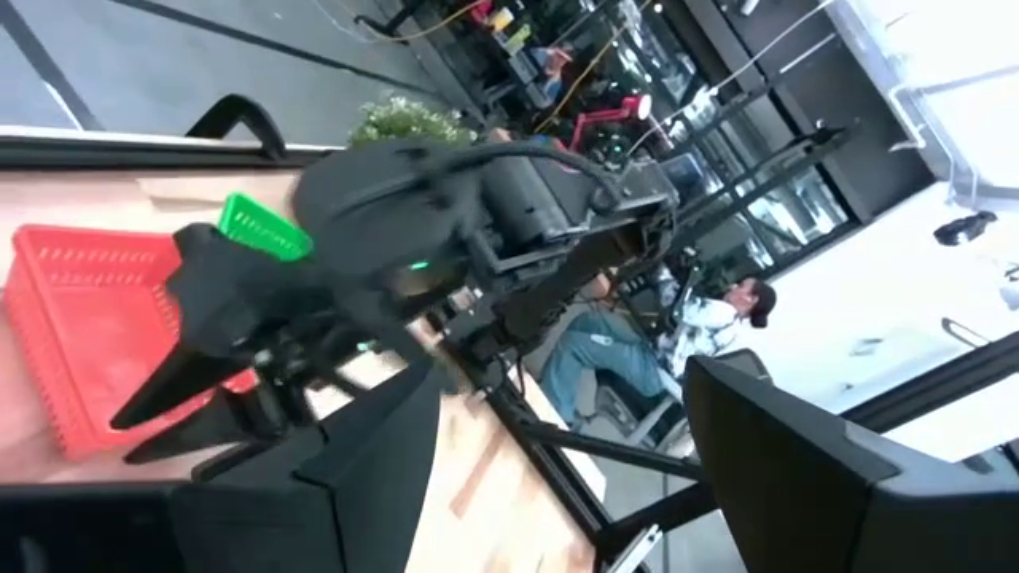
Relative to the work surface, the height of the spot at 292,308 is 22.0 cm.
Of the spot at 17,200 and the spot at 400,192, the spot at 400,192 is higher.
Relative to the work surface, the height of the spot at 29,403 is 0.0 cm.
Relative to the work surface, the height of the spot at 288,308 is 21.9 cm.
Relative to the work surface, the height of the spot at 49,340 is 4.2 cm.
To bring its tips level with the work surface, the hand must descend 35.5 cm.
